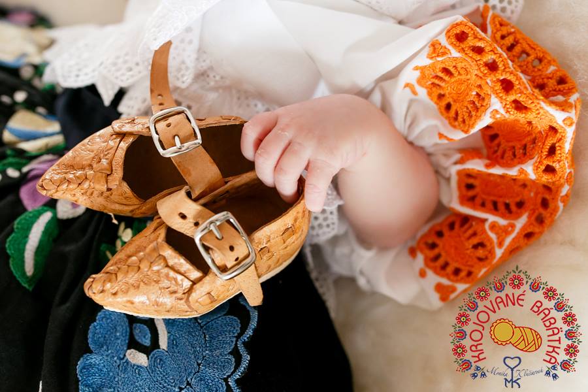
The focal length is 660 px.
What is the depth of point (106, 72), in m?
0.37
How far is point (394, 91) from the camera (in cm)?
35.0
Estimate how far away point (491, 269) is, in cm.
34.9
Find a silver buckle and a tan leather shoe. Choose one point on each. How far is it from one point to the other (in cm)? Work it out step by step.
Silver buckle: at (219, 236), depth: about 27.7 cm
Tan leather shoe: at (203, 252), depth: about 27.5 cm
Difference across the image: about 0.9 cm
Depth difference = 27.7 - 27.5 = 0.2 cm
Straight-line distance = sqrt(difference across the image^2 + depth difference^2) = sqrt(0.9^2 + 0.2^2) = 0.9 cm
